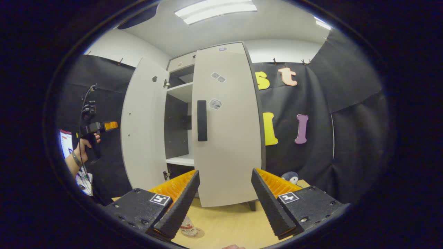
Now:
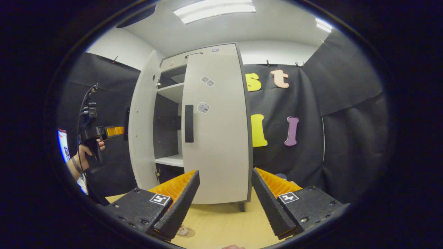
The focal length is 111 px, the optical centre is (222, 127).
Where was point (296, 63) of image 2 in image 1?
[302, 61]
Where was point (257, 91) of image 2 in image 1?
[266, 90]
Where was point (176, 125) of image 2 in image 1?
[186, 125]
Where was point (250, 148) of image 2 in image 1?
[263, 146]
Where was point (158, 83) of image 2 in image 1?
[167, 83]
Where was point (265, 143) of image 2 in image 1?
[275, 141]
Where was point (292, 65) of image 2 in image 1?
[299, 62]
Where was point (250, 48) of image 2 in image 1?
[256, 47]
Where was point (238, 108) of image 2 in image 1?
[250, 106]
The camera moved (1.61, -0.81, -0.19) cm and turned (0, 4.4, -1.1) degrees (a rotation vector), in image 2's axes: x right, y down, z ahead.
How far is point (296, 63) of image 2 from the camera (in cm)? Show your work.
In image 1: (302, 61)
Lens distortion: too large to triangulate
Depth ≈ 86.9 cm
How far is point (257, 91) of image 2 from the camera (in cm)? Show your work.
In image 1: (266, 90)
Lens distortion: too large to triangulate
Depth ≈ 93.5 cm
